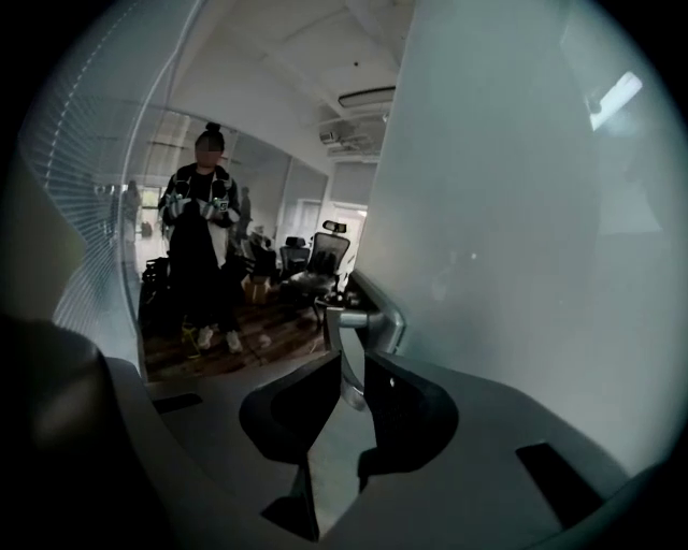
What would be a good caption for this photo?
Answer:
A fisheye view past a gripper's dark jaws shows a pale, glassy panel and a person standing in an office.
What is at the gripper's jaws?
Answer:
A silver metal handle-like piece
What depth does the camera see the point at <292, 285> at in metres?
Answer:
1.96 m.
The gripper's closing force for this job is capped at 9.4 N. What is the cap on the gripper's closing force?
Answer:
The closing force is capped at 9.4 N.
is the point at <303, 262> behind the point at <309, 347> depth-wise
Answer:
Yes.
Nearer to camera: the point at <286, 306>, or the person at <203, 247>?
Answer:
The person at <203, 247>.
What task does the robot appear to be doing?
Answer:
Probably opening or closing a door
